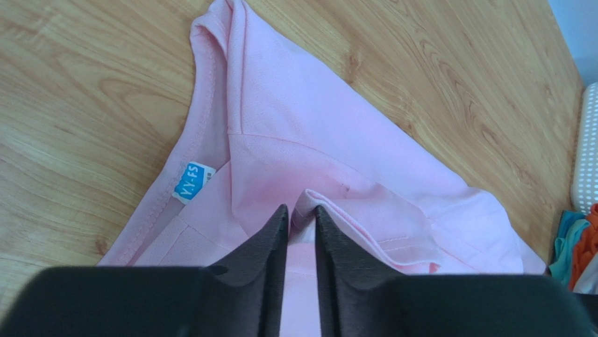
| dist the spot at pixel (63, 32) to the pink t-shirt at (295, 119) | 0.133 m. |
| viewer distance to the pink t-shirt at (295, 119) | 0.210 m. |
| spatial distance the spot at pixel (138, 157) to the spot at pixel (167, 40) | 0.070 m. |
